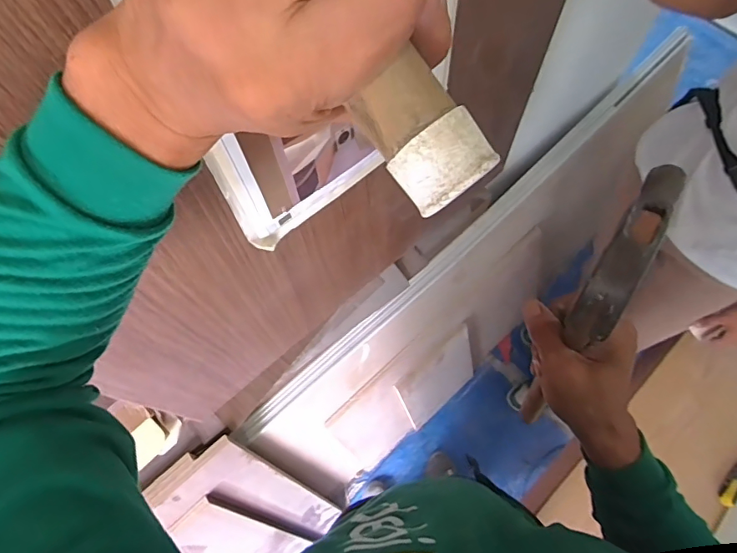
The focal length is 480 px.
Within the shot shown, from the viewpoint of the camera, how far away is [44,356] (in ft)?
0.82

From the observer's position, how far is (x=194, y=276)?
1.725ft

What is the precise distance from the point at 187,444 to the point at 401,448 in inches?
32.05

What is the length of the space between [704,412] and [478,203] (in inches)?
26.04

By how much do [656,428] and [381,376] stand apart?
63.8 cm

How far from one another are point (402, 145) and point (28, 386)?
235 mm

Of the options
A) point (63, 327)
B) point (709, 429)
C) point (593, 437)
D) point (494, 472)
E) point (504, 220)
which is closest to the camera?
point (63, 327)

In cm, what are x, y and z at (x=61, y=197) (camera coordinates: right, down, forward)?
(-13.4, -3.5, 21.0)

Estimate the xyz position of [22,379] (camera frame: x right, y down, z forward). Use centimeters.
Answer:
(-17.9, 5.3, 24.8)

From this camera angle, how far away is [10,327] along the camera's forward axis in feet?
0.77

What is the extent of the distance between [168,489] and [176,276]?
1.901 feet

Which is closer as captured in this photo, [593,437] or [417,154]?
[417,154]

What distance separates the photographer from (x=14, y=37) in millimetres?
255

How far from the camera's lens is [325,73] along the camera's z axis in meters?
0.14

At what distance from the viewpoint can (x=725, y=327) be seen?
913mm

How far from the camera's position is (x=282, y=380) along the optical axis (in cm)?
100.8

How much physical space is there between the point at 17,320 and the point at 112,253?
5.5 centimetres

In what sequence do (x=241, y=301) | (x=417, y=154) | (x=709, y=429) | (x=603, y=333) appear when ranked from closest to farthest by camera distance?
(x=417, y=154) < (x=603, y=333) < (x=241, y=301) < (x=709, y=429)

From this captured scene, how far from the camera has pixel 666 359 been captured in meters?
1.04

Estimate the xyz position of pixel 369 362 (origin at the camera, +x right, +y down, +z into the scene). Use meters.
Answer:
(0.002, 0.208, 1.159)

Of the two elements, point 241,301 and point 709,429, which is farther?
point 709,429

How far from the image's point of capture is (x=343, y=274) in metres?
0.85

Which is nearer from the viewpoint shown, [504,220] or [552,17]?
[552,17]
